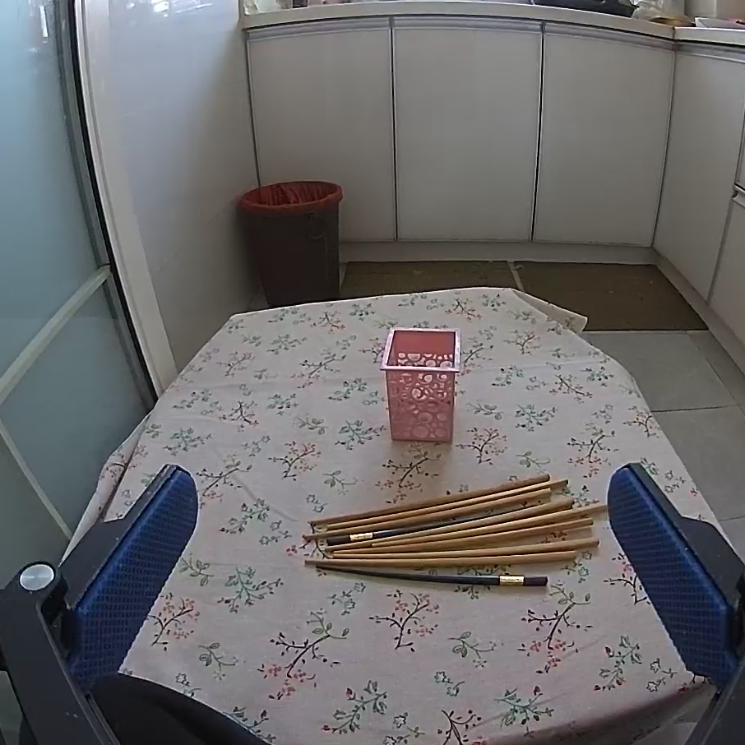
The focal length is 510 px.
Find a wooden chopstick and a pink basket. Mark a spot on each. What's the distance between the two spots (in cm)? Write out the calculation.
Wooden chopstick: pixel (462, 496), depth ≈ 46.8 cm
Pink basket: pixel (416, 377), depth ≈ 49.4 cm
Difference in the image plane ≈ 12.2 cm
Depth difference = 49.4 - 46.8 = 2.6 cm
Total distance = √(difference in the image plane² + depth difference²) = √(12.2² + 2.6²) = 12.5 cm
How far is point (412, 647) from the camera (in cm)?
33.9
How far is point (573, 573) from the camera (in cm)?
38.8
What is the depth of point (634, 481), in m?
0.10
